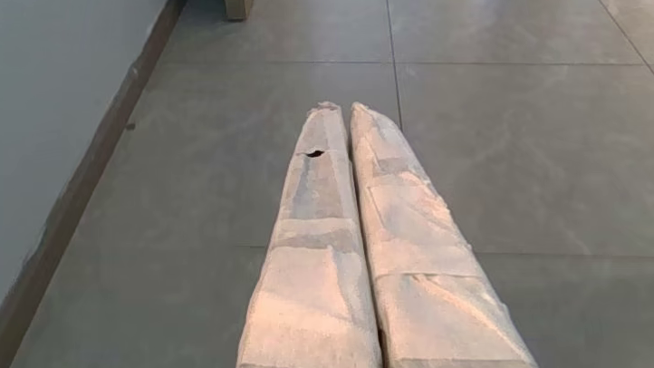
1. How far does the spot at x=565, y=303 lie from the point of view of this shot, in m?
About 0.929 meters.
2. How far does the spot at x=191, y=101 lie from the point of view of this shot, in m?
About 1.330 meters.
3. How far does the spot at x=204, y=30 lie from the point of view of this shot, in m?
About 1.585 meters.
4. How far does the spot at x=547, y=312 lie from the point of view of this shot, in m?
About 0.915 meters.
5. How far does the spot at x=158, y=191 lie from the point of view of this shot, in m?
About 1.106 meters.
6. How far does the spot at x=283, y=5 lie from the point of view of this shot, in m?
About 1.687 meters.
